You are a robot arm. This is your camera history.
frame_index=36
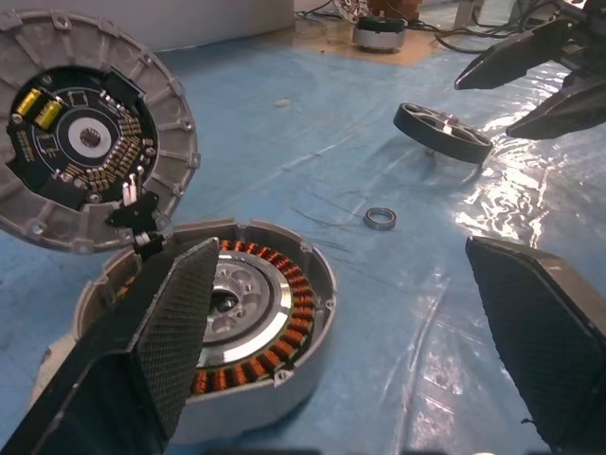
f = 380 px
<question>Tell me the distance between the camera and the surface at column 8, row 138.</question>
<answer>Looks like 131mm.</answer>
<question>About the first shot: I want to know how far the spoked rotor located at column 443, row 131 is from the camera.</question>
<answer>That's 281mm.</answer>
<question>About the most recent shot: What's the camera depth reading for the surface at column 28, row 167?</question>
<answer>I'd estimate 135mm.</answer>
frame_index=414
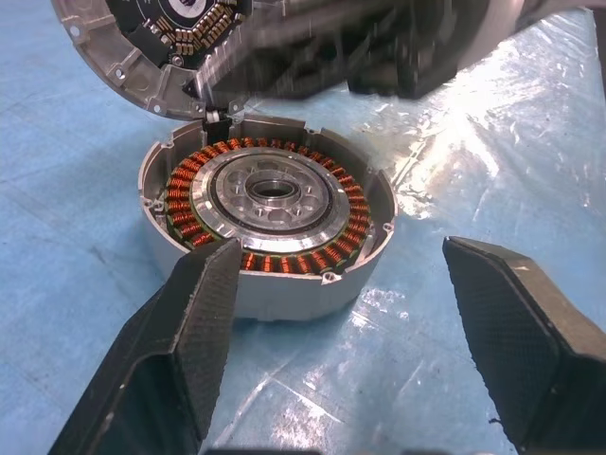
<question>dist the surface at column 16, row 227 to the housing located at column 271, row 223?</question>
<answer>The distance is about 100mm.</answer>
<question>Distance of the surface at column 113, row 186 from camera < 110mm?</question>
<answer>No</answer>
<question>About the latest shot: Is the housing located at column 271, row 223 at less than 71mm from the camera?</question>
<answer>No</answer>
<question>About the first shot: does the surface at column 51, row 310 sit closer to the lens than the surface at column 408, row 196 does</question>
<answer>Yes</answer>
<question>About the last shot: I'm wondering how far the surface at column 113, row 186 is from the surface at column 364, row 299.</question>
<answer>I'd say 120mm.</answer>
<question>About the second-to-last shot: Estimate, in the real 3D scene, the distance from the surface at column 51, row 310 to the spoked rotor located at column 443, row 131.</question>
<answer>About 272mm.</answer>
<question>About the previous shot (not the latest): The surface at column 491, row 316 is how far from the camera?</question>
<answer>Roughly 89mm.</answer>
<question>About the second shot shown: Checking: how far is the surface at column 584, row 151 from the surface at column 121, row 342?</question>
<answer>~346mm</answer>
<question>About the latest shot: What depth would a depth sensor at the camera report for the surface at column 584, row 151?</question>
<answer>290mm, roughly.</answer>
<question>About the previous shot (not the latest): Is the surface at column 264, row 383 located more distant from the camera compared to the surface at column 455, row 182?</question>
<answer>No</answer>
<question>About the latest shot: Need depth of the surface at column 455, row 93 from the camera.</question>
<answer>About 317mm.</answer>
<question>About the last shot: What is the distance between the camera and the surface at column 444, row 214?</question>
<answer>Looks like 205mm.</answer>
